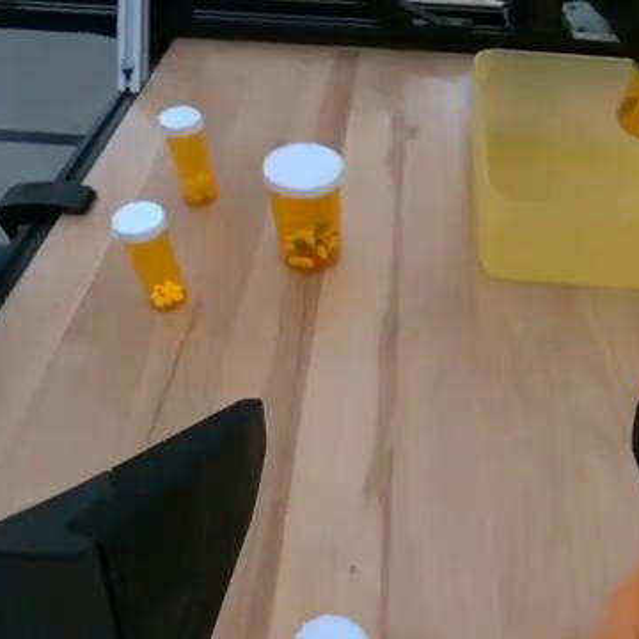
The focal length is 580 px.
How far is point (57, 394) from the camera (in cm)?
29.6
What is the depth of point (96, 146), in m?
0.44
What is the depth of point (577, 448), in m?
0.29
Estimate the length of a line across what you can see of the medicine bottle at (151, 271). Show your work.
True span ≈ 6.4 cm
Endpoints: (133, 203), (162, 310)
Apparent span = √((162 − 133)² + (310 − 203)²) = 111 px
